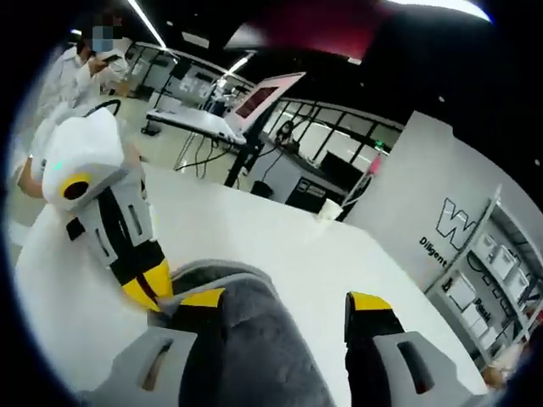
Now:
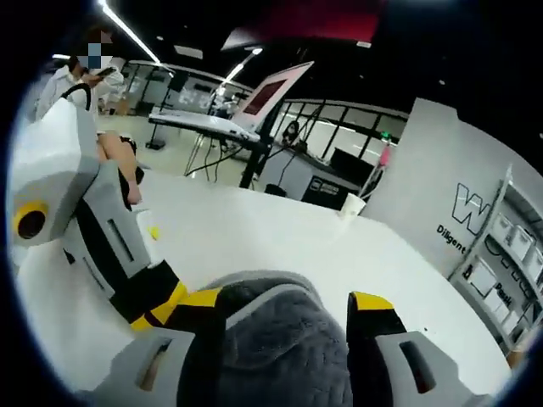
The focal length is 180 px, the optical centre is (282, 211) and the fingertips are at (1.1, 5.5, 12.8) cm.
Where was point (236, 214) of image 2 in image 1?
[216, 212]
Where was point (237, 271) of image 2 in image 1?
[206, 258]
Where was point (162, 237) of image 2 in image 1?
[158, 225]
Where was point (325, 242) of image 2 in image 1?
[296, 244]
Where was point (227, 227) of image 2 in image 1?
[208, 223]
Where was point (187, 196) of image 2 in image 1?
[178, 191]
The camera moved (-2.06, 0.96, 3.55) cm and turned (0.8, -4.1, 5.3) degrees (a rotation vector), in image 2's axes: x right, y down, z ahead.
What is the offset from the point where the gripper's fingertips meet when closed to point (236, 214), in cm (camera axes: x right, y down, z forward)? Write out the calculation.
Same point in image 1: (216, 212)
Lens distortion: small
With the camera's turn undone = (216, 212) rotated by (-0.8, 4.1, -5.3) degrees = (231, 220)
Parallax in y = 220 − 214 = 6 px, too small to triangulate
Depth ≈ 31.5 cm
Right of the camera ≈ -8.4 cm
Down from the camera ≈ 0.6 cm
Offset = (right, down, depth) − fingertips = (-8.4, 0.6, 31.5) − (1.1, 5.5, 12.8) = (-9.5, -4.9, 18.7) cm
If I closed now, would that point be between the fingertips? no
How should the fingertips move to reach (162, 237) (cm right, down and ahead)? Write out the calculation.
Same point in image 1: (158, 225)
Lens distortion: too large to triangulate
Depth ≈ 18.4 cm
Right of the camera ≈ -14.9 cm
Down from the camera ≈ 3.2 cm
Offset = (right, down, depth) − fingertips = (-14.9, 3.2, 18.4) − (1.1, 5.5, 12.8) = (-16.0, -2.3, 5.6) cm
If I closed now, would that point be between the fingertips? no
